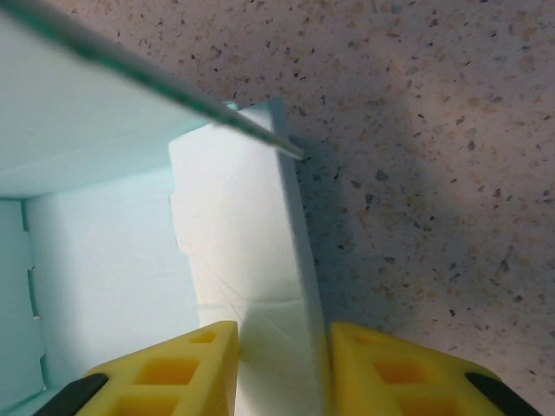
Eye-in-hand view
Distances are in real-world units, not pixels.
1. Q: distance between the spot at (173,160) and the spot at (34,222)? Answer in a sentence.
The direct distance between the spot at (173,160) and the spot at (34,222) works out to 120 millimetres.
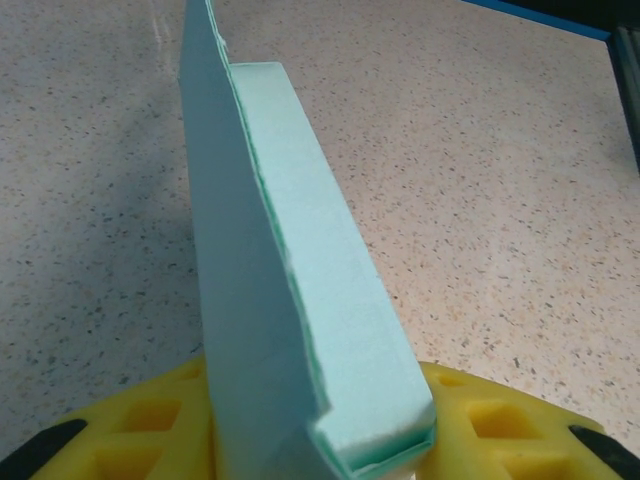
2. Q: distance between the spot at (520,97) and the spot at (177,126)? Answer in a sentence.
The direct distance between the spot at (520,97) and the spot at (177,126) works out to 316 millimetres.
